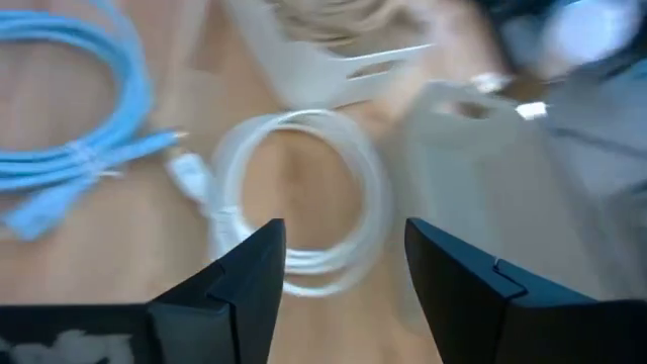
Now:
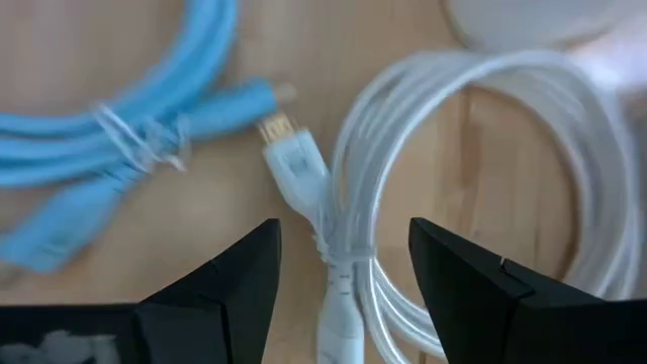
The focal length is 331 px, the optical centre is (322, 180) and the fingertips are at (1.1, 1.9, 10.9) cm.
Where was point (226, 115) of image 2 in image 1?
[148, 146]
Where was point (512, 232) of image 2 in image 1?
[323, 205]
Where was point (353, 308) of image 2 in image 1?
[228, 240]
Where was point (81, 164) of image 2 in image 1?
[54, 176]
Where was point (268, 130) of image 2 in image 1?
[171, 153]
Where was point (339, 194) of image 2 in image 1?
[215, 183]
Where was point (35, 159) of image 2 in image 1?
[25, 172]
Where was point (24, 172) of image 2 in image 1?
[18, 180]
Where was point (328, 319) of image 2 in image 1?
[212, 250]
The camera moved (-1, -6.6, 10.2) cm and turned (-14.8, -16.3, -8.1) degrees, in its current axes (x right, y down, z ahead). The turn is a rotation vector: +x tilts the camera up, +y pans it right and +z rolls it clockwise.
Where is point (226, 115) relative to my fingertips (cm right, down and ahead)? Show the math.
Same point in image 1: (148, 146)
Lens distortion: small
With the camera's turn undone = (148, 146) rotated by (14.8, 16.3, 8.1) degrees = (260, 45)
Shift in y = 45 - 115 = -70 px
Pixels from centre = 45 - 180 = -135 px
Depth = (focal length × move down - pixels from centre × move ahead) / shift = (331 × (-6.6) - (-135) × 10.2) / (-70) = (-2184.6 - (-1377)) / (-70) = -807.6 / (-70) = 11.5 cm
Right of the camera = (x - centre x) × depth / focal length = (226 - 322) × 11.5 / 331 = -3.3 cm
Down from the camera = (y - centre y) × depth / focal length = (115 - 180) × 11.5 / 331 = -2.3 cm
Offset = (right, down, depth) - fingertips = (-3.3, -2.3, 11.5) - (1.1, 1.9, 10.9) = (-4.4, -4.2, 0.6) cm
Is that point where the fingertips would close? no
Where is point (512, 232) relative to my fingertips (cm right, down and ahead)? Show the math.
Same point in image 1: (323, 205)
Lens distortion: small
With the camera's turn undone = (323, 205) rotated by (14.8, 16.3, 8.1) degrees = (423, 125)
Shift in y = 125 - 232 = -107 px
Pixels from centre = 125 - 180 = -55 px
Depth = (focal length × move down - pixels from centre × move ahead) / shift = (331 × (-6.6) - (-55) × 10.2) / (-107) = (-2184.6 - (-561)) / (-107) = -1623.6 / (-107) = 15.2 cm
Right of the camera = (x - centre x) × depth / focal length = (512 - 322) × 15.2 / 331 = 8.7 cm
Down from the camera = (y - centre y) × depth / focal length = (232 - 180) × 15.2 / 331 = 2.4 cm
Offset = (right, down, depth) - fingertips = (8.7, 2.4, 15.2) - (1.1, 1.9, 10.9) = (7.6, 0.5, 4.3) cm
Is that point where the fingertips would close? no
